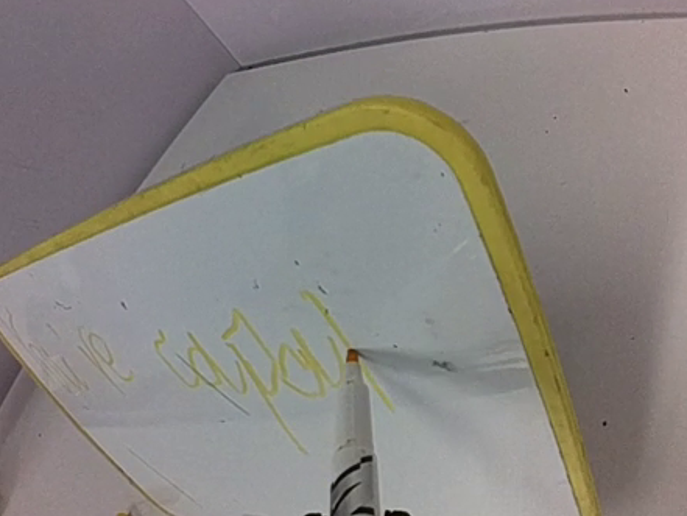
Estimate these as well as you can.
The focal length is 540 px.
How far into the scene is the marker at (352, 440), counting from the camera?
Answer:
109 mm
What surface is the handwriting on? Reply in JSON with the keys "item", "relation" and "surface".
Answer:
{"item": "handwriting", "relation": "on", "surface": "whiteboard"}
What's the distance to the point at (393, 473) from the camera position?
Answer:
170 mm
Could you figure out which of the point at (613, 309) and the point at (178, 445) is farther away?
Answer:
the point at (613, 309)
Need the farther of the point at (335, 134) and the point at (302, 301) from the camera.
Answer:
the point at (302, 301)
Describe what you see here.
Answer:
A white marker with an orange tip is held up to a yellow-edged whiteboard that has yellow handwriting on it.
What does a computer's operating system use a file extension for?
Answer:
To tell what type of file it is
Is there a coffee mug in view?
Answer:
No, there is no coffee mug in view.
